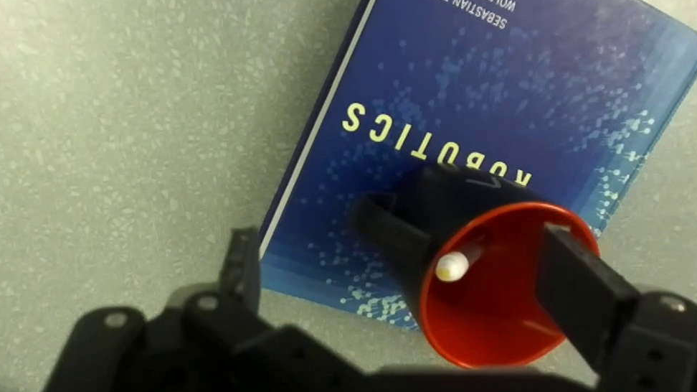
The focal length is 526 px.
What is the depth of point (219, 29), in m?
0.296
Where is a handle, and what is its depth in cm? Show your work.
Pixel: (391, 230)
Edge pixels: (361, 197), (420, 264)
Apparent span = √((420 − 361)² + (264 − 197)²) = 89 px
True span ≈ 4.2 cm
Depth = focal length × true span / apparent span = 526 × 4.2 / 89 = 24.8 cm
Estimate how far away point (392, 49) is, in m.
0.279
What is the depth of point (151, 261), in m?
0.336
